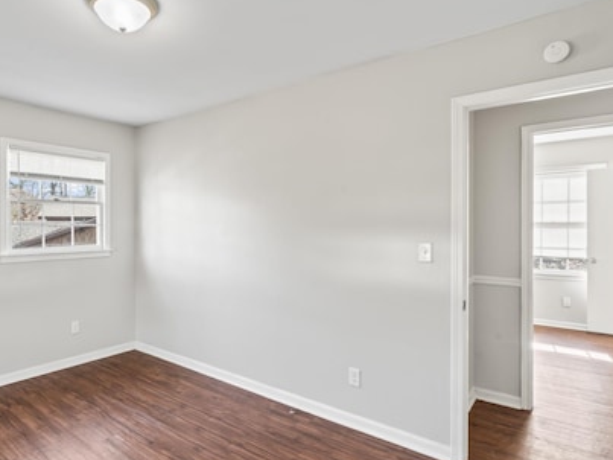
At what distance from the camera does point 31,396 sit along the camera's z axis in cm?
303

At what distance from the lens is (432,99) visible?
2657 mm

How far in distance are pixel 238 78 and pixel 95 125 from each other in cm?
190

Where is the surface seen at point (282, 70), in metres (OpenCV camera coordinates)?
(-0.20, -1.18, 2.93)

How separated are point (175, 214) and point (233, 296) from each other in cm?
110

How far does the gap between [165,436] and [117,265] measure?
7.11ft

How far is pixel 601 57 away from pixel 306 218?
1895 mm

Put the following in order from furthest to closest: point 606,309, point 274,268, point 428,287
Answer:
point 606,309 → point 274,268 → point 428,287

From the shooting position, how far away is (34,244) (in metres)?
3.47

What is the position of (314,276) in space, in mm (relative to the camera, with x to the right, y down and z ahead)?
(25, 350, 3147)

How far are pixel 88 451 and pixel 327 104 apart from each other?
112 inches

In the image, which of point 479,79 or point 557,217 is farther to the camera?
point 557,217

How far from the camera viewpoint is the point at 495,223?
3.70 metres

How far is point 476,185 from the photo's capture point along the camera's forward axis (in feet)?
12.3

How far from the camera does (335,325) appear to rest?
3060 mm

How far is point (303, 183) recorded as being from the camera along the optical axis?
125 inches

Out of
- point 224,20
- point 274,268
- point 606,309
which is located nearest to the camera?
point 224,20

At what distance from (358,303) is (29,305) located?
9.66 ft

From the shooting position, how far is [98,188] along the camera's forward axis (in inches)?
158

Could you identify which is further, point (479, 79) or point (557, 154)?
point (557, 154)

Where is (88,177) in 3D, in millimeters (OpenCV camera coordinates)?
(-2316, -558, 3913)

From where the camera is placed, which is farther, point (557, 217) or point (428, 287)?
point (557, 217)

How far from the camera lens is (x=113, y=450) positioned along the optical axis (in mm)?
2415
